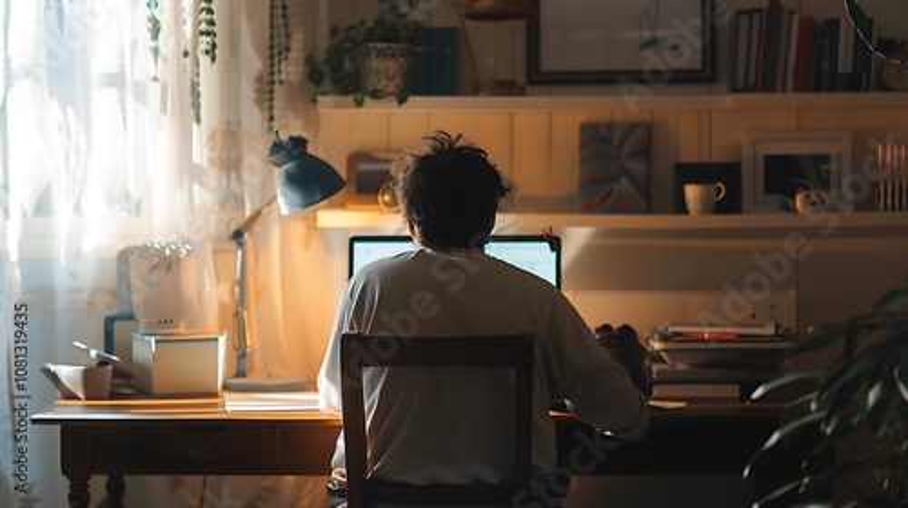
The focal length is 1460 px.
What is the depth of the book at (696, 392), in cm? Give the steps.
Opposite edges: (651, 391), (741, 391)
Physical size ≈ 19.3 cm
Size in the image = 741 − 651 = 90 px
Distance = focal length × physical size ÷ size in the image = 1460 × 19.3 ÷ 90 = 313.1 cm
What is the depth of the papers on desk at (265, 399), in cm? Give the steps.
Opposite edges: (224, 401), (318, 401)
Physical size ≈ 20.3 cm
Size in the image = 318 − 224 = 94 px
Distance = focal length × physical size ÷ size in the image = 1460 × 20.3 ÷ 94 = 315.3 cm
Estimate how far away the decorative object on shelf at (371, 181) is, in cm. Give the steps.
Opposite edges: (368, 151), (368, 207)
Physical size ≈ 13.6 cm
Size in the image = 207 − 151 = 56 px
Distance = focal length × physical size ÷ size in the image = 1460 × 13.6 ÷ 56 = 354.6 cm
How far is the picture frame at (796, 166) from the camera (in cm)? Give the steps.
Opposite edges: (742, 171), (850, 171)
Physical size ≈ 25.9 cm
Size in the image = 850 − 742 = 108 px
Distance = focal length × physical size ÷ size in the image = 1460 × 25.9 ÷ 108 = 350.1 cm
